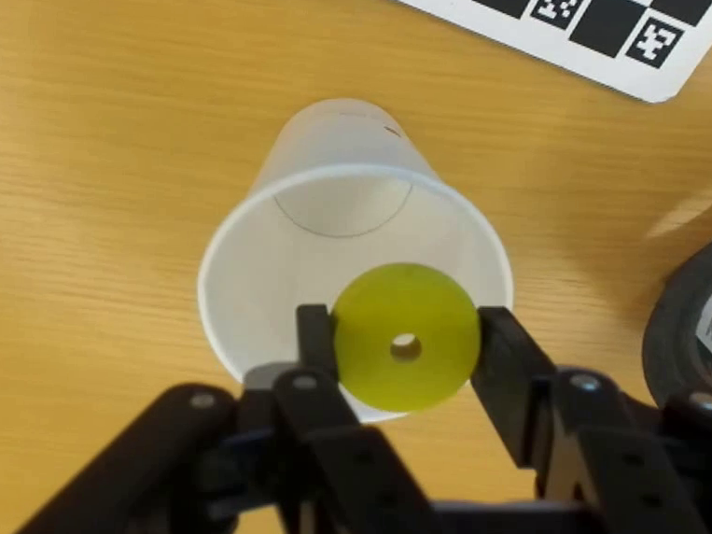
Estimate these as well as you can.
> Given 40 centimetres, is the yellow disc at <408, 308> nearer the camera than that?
Yes
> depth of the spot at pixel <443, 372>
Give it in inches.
6.6 inches, roughly.
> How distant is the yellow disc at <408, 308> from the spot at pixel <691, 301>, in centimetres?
About 20.0 centimetres apart.
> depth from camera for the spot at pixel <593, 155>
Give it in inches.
About 11.6 inches from the camera.
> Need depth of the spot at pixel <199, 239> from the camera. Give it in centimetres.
The depth is 30.3 centimetres.
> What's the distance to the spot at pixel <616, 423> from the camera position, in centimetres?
The camera is 11.6 centimetres from the spot at pixel <616, 423>.
